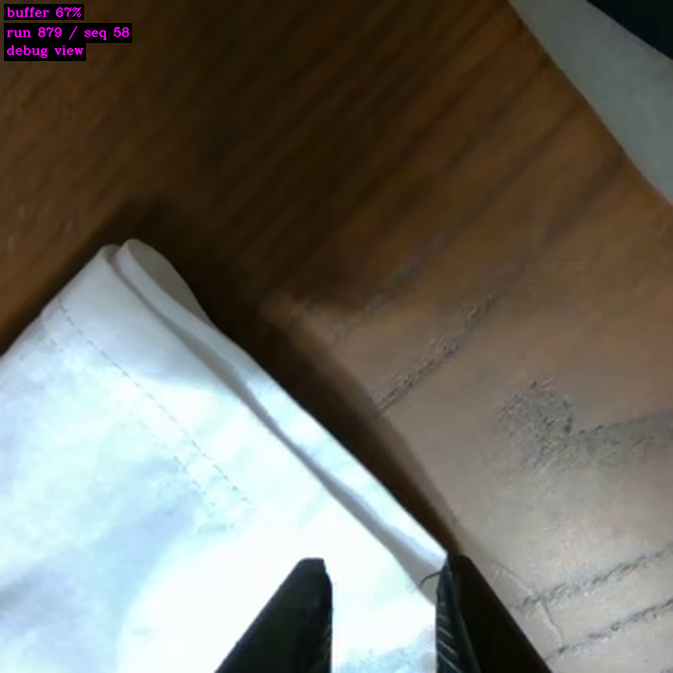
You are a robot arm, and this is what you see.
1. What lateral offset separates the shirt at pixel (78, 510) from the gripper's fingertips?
2.5 inches to the left
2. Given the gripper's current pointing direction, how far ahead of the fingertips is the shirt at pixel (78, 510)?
1.8 inches
